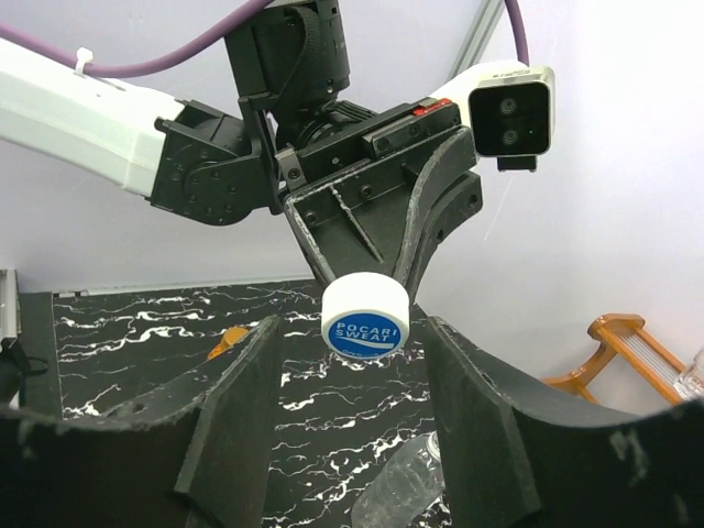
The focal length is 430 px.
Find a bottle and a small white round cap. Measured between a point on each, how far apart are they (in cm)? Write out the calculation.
Bottle: pixel (409, 483), depth ~ 45.9 cm
Small white round cap: pixel (365, 318), depth ~ 13.8 cm
Offset in the image plane ~ 22.1 cm
Depth offset = 45.9 - 13.8 = 32.1 cm
Straight-line distance = sqrt(offset in the image plane**2 + depth offset**2) = sqrt(22.1**2 + 32.1**2) = 39.0 cm
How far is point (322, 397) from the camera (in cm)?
69.3
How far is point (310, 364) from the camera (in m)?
0.74
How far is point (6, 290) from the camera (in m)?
0.64
